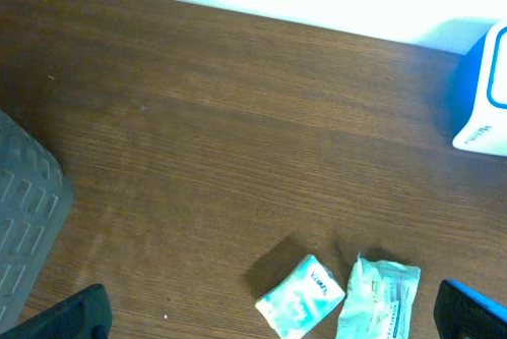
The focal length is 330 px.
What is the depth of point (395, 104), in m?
0.420
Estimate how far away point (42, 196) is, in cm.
30.4
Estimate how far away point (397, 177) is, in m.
0.390
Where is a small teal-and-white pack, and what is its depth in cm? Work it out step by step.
Location: (298, 303)
Endpoints: (271, 327), (330, 273)
Apparent span = sqrt((330 - 271)^2 + (327 - 273)^2) = 80 px
True span: about 7.7 cm
Distance from the camera = focal length * true span / apparent span = 330 * 7.7 / 80 = 31.8 cm
